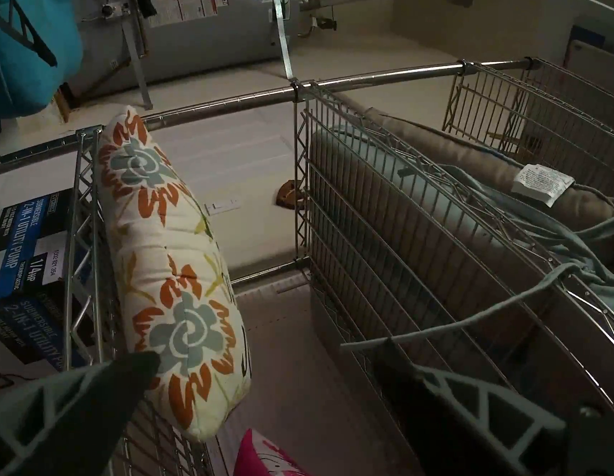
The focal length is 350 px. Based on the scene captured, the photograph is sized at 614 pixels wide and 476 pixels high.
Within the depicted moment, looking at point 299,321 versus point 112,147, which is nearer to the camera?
point 112,147

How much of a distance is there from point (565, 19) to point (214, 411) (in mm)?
1076

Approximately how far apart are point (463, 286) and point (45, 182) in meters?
1.648

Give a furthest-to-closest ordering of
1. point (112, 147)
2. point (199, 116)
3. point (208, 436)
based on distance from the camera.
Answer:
1. point (199, 116)
2. point (112, 147)
3. point (208, 436)

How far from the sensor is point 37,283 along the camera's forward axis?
308 millimetres

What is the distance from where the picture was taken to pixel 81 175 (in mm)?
388

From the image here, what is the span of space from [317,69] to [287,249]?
1.578 meters

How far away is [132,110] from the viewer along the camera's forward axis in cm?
33.5

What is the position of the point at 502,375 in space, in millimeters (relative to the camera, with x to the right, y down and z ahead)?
(218, 148, 367)

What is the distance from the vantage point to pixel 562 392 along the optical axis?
304 millimetres

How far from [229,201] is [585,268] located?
1055mm

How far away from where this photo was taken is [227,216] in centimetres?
113.4

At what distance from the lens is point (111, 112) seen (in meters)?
1.777

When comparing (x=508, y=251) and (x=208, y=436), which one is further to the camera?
(x=508, y=251)

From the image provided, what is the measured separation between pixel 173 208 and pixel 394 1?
322.5cm

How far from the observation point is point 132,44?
1.661 m

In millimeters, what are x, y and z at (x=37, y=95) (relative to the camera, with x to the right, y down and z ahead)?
(-300, -167, 339)

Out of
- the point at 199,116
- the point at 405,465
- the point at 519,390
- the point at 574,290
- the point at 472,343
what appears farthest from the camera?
the point at 405,465

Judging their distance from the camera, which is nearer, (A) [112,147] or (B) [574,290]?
(B) [574,290]

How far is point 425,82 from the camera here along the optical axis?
2.056m

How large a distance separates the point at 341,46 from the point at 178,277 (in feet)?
8.834

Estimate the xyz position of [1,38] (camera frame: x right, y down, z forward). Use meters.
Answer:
(-0.308, -0.213, 0.283)

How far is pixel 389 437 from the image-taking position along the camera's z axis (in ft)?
2.313
